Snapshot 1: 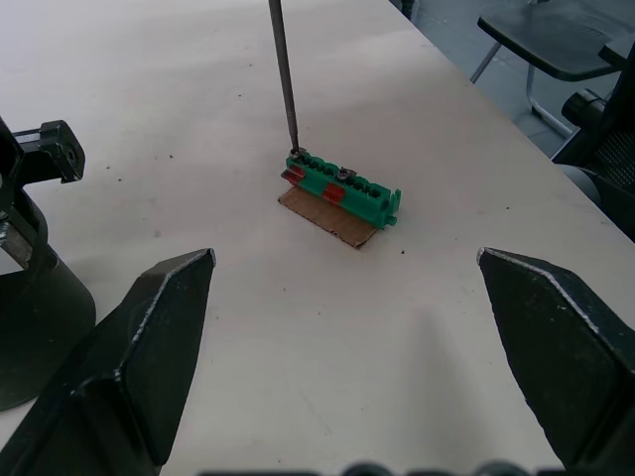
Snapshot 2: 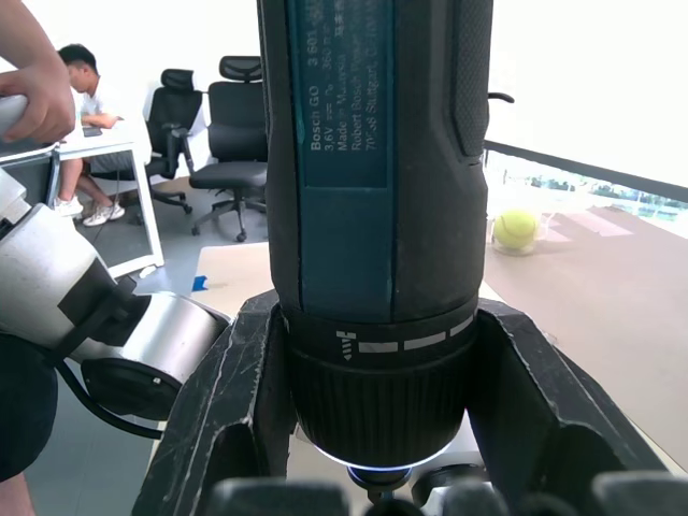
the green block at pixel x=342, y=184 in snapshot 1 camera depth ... 14.6 cm
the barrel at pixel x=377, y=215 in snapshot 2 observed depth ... 6.3 cm
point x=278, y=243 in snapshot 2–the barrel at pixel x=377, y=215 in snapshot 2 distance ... 1.8 cm
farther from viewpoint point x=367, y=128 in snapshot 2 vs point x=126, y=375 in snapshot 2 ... point x=126, y=375 in snapshot 2
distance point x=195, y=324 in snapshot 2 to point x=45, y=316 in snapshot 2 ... 8.2 cm
